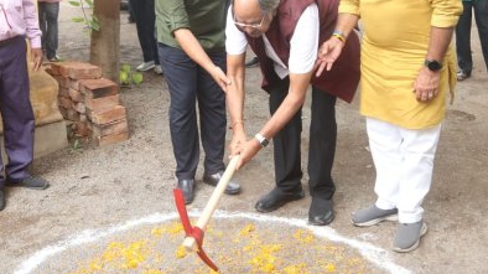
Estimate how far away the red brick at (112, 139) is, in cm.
492.4
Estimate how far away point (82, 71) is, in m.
5.199
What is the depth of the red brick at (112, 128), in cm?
492.2
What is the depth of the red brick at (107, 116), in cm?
491.8
